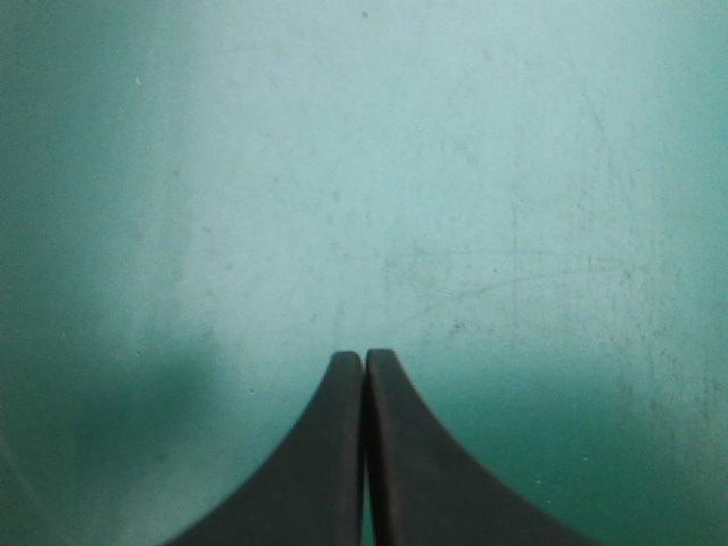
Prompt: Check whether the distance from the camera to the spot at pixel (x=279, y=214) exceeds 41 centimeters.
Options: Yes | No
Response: No

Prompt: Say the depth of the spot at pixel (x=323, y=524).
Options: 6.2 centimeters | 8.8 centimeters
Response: 6.2 centimeters

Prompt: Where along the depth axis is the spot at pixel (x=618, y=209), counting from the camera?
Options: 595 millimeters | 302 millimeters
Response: 302 millimeters

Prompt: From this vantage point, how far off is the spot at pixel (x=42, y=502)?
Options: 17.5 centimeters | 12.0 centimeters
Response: 17.5 centimeters

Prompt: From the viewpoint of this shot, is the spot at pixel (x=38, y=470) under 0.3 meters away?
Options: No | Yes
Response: Yes

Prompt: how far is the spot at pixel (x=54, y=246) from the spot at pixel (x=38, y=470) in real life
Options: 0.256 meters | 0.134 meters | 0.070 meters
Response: 0.070 meters

